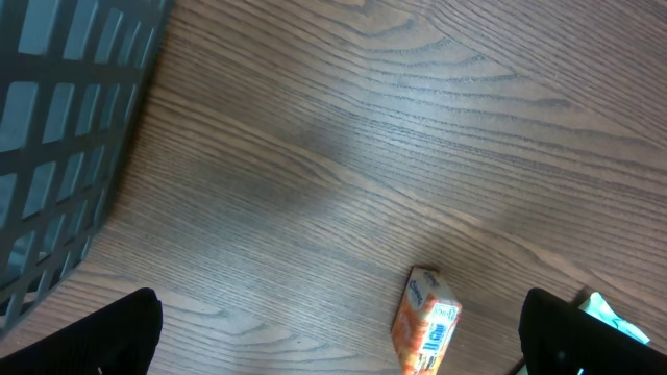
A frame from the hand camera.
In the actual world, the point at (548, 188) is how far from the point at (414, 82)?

About 150 mm

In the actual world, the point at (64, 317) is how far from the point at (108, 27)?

About 270 mm

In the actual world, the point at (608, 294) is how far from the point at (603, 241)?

About 57 mm

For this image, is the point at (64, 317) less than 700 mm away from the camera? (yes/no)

Yes

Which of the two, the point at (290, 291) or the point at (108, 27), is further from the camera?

The point at (290, 291)

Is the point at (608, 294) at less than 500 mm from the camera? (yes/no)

Yes

